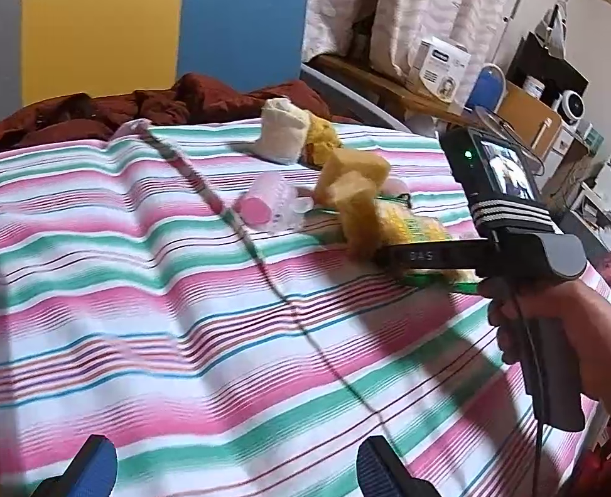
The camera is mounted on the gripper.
Question: Let me know the depth of the surface at (59, 103). Tell me briefly.
Answer: Maybe 52.0 centimetres.

Question: Tell me how far into the scene the surface at (405, 437) sits, measured from the camera. Tell me briefly.
Answer: Estimated at 20.9 centimetres.

Question: What depth would a depth sensor at the camera report for the surface at (534, 482)? Tell me briefly.
Answer: 21.2 centimetres or so.

